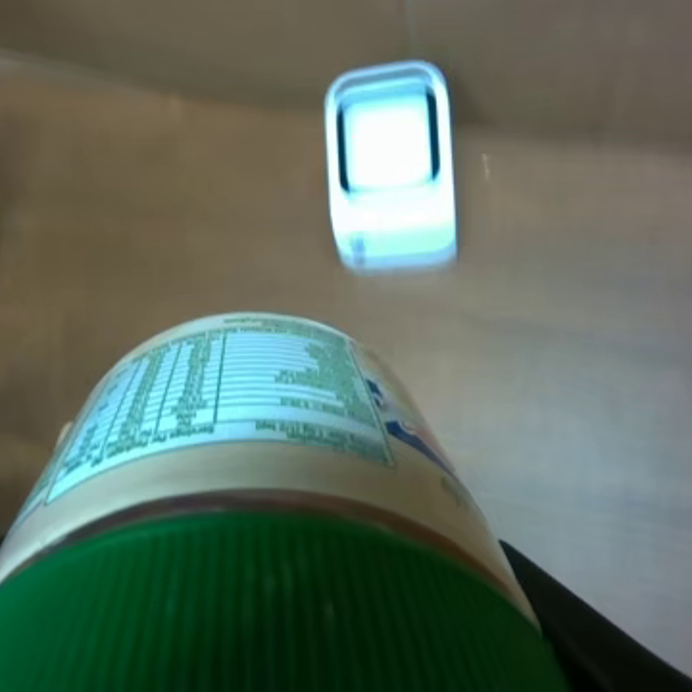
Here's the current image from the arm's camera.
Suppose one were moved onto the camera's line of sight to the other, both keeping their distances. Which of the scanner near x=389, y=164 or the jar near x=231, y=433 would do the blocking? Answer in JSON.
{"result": "the jar"}
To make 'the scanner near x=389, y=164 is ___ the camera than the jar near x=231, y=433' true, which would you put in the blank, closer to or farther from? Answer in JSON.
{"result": "farther from"}
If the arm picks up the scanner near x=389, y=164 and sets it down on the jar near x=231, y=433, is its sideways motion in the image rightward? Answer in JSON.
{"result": "no"}
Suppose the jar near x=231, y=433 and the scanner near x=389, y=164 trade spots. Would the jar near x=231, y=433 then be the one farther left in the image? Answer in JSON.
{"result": "no"}
